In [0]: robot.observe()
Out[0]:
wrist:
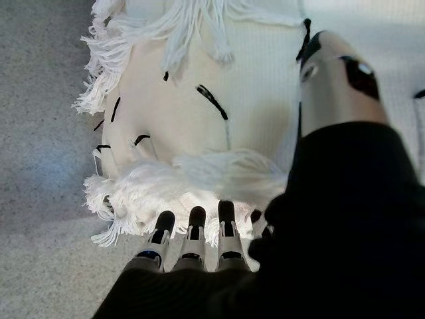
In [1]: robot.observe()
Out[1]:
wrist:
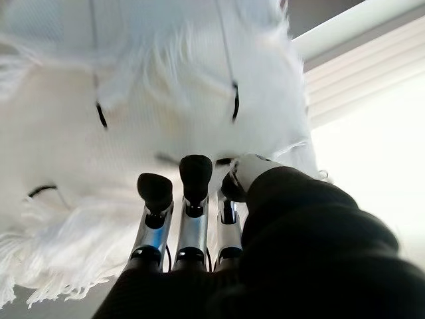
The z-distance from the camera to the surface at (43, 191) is 14.5 cm.
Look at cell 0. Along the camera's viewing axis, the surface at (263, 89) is 10.1 cm out.
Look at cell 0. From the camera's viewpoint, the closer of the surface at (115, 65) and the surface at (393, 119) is the surface at (393, 119).
